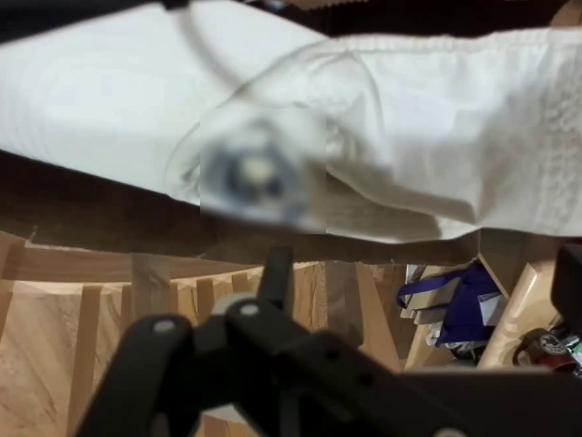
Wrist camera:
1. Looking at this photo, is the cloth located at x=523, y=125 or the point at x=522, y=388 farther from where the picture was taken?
the cloth located at x=523, y=125
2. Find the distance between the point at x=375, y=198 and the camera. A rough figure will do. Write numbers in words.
nineteen centimetres
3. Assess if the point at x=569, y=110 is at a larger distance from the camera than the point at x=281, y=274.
yes
